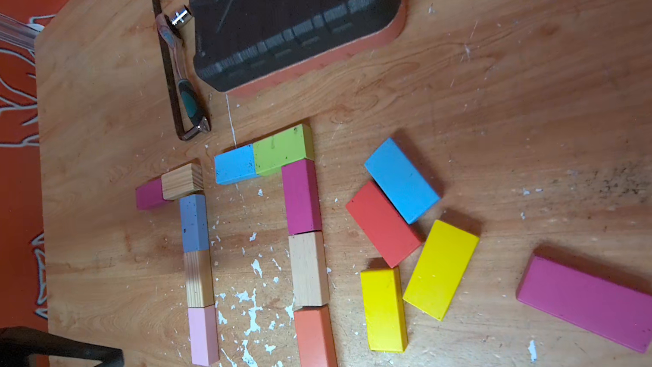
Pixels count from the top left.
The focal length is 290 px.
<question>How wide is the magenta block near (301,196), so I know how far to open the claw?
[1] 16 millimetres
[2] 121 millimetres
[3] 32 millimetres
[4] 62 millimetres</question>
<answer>3</answer>
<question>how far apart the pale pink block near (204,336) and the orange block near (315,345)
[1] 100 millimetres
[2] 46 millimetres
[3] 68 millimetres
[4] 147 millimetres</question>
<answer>4</answer>
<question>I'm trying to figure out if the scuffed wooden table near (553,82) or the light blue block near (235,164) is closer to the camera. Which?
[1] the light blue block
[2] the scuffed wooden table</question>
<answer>2</answer>
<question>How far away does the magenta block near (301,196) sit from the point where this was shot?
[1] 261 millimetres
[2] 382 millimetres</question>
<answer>1</answer>
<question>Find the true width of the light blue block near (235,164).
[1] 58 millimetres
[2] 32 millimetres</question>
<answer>2</answer>
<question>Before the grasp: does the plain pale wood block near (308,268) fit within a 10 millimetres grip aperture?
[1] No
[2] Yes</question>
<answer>1</answer>
